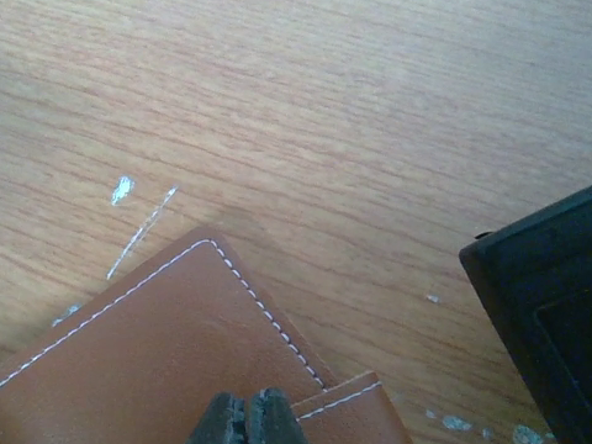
Question: What three-part shift, in the hand's frame, reaches the brown card holder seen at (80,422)? Write numbers in words.
Answer: left by four centimetres, down by two centimetres and forward by one centimetre

